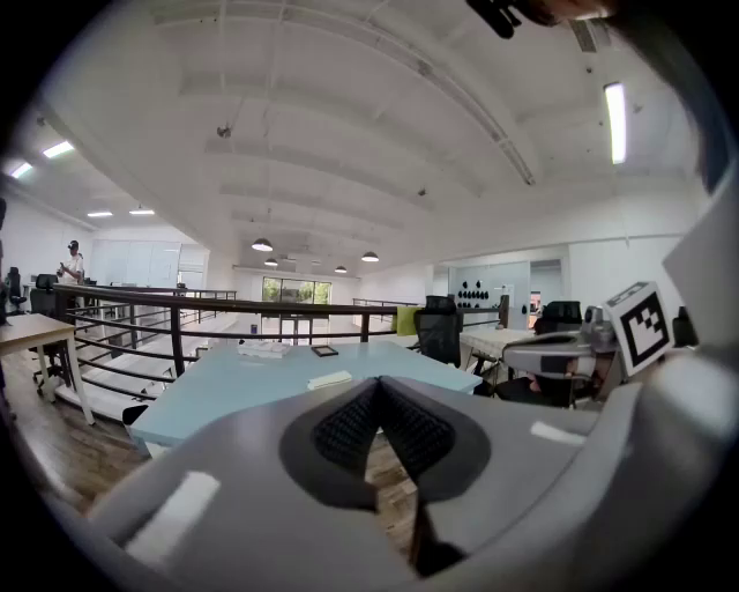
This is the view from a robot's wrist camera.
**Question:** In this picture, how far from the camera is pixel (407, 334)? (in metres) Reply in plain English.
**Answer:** Around 1.54 m.

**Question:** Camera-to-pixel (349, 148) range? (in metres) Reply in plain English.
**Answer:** I'd estimate 2.61 m.

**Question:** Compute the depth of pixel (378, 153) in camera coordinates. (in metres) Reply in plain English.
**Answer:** 2.71 m from the camera.

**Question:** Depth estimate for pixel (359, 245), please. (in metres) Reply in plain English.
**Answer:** The camera is 6.71 m from pixel (359, 245).

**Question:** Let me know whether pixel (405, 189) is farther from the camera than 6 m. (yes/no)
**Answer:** No

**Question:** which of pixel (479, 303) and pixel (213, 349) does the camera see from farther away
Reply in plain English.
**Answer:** I'd go with pixel (479, 303).

